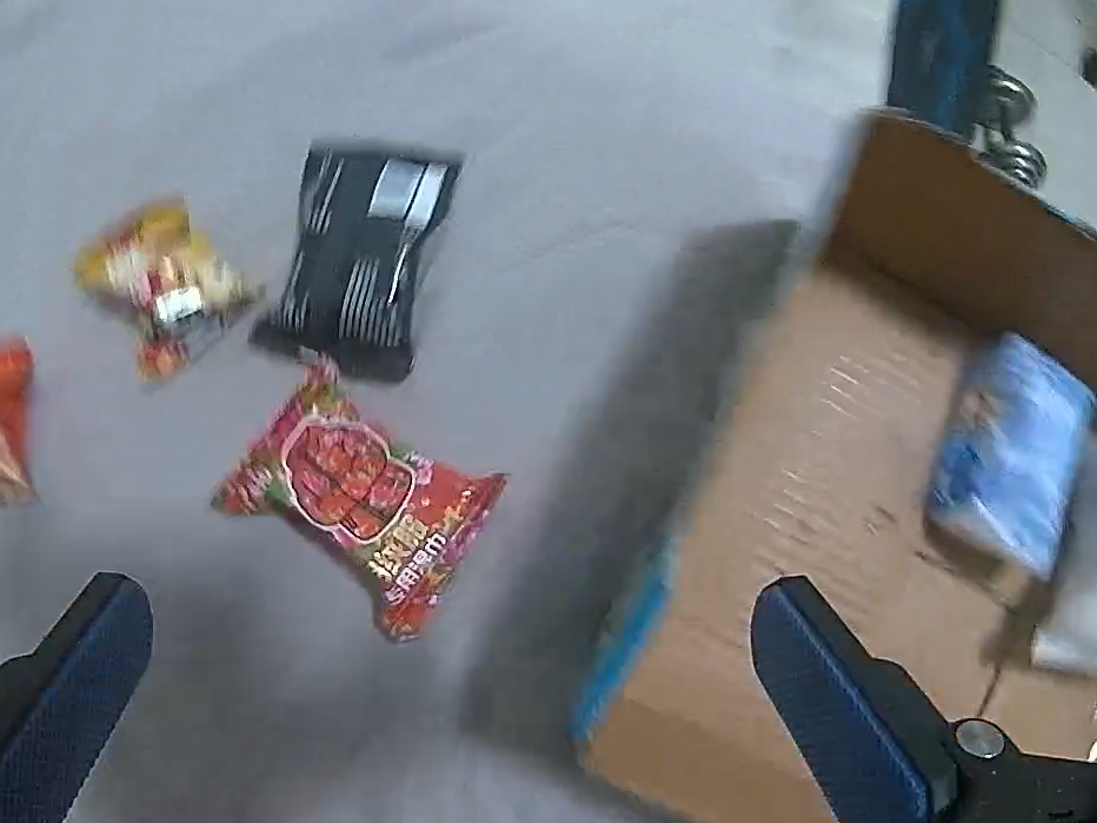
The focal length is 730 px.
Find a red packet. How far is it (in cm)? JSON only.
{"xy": [364, 490], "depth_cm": 31.5}
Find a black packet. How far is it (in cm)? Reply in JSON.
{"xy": [364, 260], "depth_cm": 35.1}
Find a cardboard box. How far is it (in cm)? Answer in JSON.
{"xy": [832, 399], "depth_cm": 31.6}
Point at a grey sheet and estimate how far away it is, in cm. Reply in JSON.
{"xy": [220, 46], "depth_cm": 42.0}
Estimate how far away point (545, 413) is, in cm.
33.7
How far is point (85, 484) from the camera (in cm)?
36.1
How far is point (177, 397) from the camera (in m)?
0.366
